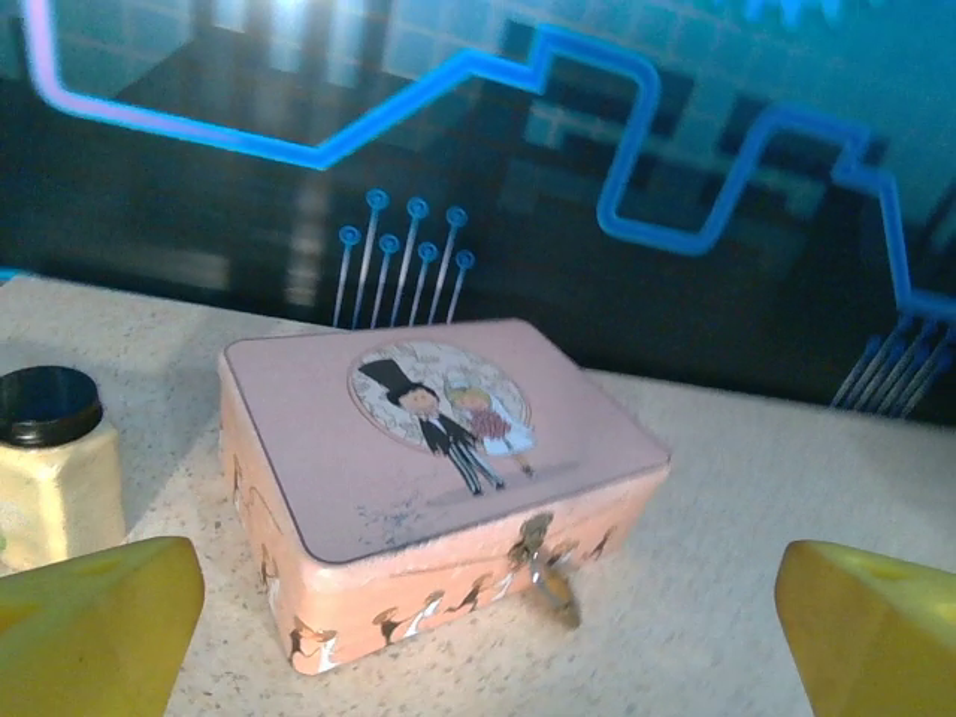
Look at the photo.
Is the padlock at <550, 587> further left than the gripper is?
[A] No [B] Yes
[A] No
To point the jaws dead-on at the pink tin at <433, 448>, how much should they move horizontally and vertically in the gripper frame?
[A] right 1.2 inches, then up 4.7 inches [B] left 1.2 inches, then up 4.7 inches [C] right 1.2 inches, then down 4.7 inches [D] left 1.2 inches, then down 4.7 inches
[D] left 1.2 inches, then down 4.7 inches
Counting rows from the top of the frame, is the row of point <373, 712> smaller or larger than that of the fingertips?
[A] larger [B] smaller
[A] larger
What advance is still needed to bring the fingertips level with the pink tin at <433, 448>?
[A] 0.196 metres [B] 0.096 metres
[A] 0.196 metres
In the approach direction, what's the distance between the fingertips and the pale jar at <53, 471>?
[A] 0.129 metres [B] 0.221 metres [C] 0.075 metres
[A] 0.129 metres
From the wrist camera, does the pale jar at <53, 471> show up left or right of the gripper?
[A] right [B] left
[B] left
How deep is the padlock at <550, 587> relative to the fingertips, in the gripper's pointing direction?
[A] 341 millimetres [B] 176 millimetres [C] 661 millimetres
[B] 176 millimetres
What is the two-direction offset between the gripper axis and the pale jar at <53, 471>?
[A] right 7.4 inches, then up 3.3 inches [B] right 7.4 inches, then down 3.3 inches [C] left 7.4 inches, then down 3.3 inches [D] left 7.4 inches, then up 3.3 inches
[C] left 7.4 inches, then down 3.3 inches
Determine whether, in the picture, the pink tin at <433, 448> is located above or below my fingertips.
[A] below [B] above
[B] above
